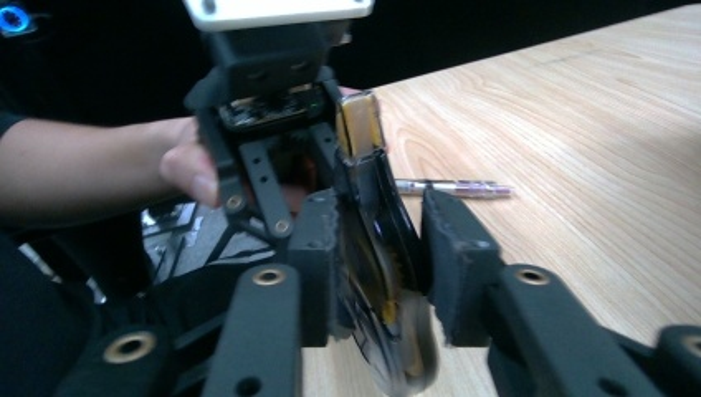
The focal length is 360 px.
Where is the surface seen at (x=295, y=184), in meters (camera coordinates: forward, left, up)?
(0.197, 0.030, 0.008)

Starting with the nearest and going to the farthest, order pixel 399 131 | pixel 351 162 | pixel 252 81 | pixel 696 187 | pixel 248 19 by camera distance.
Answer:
pixel 351 162 < pixel 248 19 < pixel 252 81 < pixel 696 187 < pixel 399 131

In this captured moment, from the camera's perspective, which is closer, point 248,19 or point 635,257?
point 248,19

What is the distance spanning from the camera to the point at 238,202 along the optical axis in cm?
14.2

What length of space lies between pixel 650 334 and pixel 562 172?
0.131m

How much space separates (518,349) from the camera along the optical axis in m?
0.062

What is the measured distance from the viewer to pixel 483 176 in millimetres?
274

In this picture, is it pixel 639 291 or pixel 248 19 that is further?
pixel 639 291

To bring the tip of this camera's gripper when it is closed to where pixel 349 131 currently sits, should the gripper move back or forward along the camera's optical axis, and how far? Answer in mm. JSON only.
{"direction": "back", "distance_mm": 26}

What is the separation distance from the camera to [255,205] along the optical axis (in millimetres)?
155

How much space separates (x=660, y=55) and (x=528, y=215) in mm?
312

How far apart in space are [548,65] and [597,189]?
10.01 inches

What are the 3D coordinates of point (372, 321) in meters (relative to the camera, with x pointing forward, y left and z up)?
(0.092, -0.006, -0.032)

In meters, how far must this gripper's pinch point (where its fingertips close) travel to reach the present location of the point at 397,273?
0.029

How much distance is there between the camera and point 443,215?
0.270ft

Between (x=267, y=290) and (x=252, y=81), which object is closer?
(x=267, y=290)

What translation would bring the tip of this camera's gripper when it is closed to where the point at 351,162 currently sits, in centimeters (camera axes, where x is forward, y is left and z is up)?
(-2.6, 0.8, 1.5)

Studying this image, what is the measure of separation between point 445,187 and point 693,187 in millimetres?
147

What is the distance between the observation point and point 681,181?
224 mm

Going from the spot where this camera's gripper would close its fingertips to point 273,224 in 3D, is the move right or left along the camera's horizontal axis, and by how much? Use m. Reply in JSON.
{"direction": "left", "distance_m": 0.041}

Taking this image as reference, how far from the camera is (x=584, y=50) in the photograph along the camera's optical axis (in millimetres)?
438

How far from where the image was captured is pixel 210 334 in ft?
0.197

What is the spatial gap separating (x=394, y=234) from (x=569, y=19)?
2.852ft

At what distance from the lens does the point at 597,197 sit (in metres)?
0.229

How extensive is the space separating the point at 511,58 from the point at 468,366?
433 mm

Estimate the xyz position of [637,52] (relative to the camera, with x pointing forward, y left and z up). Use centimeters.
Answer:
(40.1, -32.4, 16.4)

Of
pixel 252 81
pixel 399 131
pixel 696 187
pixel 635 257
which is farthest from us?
pixel 399 131
